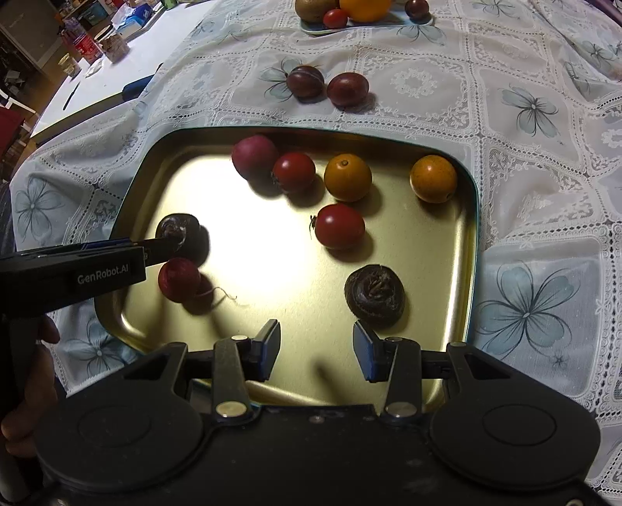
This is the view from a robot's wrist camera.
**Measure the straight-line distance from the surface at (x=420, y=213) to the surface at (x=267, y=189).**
Around 13.1 cm

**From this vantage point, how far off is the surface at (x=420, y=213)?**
Around 22.0 cm

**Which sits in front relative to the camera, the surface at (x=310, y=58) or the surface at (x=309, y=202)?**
The surface at (x=309, y=202)

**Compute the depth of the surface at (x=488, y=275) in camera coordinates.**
Around 18.1 cm

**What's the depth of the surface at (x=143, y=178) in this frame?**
Around 25.0 cm

